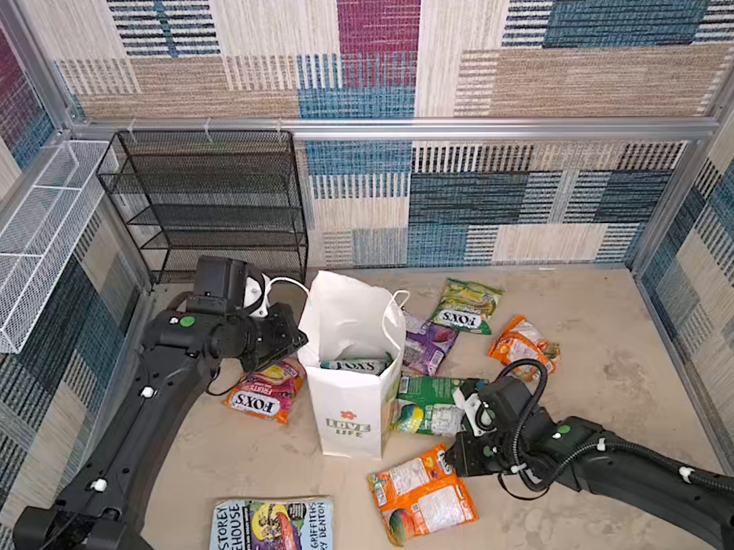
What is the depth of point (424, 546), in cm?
83.1
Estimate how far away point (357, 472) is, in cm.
92.4
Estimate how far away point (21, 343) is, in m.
0.677
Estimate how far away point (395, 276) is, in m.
1.242
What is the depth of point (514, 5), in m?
0.830
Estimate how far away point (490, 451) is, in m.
0.740
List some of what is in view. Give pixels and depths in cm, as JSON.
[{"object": "yellow green Fox's candy bag", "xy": [463, 306], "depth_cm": 112.4}, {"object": "treehouse paperback book", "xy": [254, 543], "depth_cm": 81.4}, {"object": "black wire shelf rack", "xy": [186, 196], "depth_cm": 110.5}, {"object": "pink yellow Fox's candy bag", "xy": [271, 390], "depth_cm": 98.1}, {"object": "purple berries candy bag", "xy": [428, 344], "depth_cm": 106.9}, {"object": "white wire mesh basket", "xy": [3, 305], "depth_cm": 71.8}]
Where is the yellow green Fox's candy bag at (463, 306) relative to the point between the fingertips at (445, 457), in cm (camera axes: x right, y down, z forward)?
7.6, -26.1, 26.3
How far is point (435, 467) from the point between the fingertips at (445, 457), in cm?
2.4
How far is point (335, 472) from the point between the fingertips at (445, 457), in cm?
20.6
